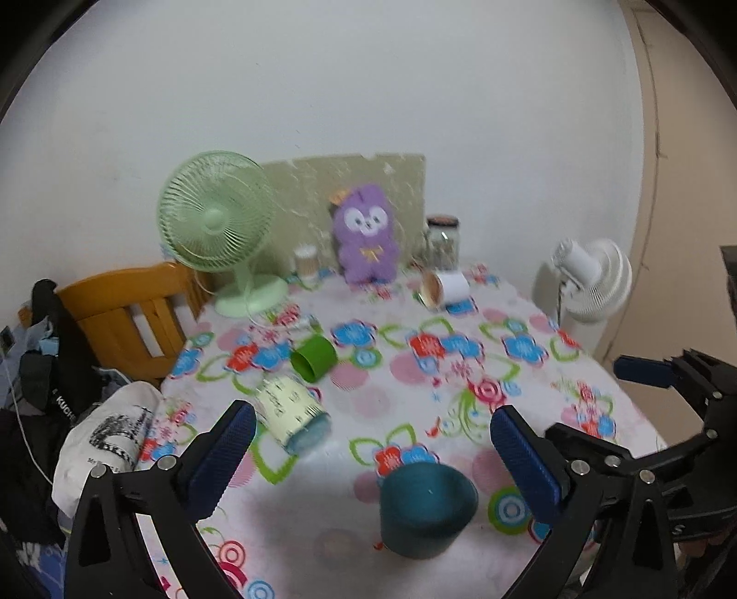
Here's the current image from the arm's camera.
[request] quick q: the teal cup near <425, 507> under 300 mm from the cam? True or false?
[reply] true
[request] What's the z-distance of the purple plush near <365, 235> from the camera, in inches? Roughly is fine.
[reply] roughly 23 in
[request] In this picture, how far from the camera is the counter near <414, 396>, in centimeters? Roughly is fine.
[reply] roughly 35 cm
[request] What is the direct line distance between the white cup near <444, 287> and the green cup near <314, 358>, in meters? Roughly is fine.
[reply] roughly 0.26 m
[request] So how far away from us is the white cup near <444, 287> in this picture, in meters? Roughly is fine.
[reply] roughly 0.49 m
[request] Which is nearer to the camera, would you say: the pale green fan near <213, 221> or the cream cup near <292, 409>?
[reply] the cream cup
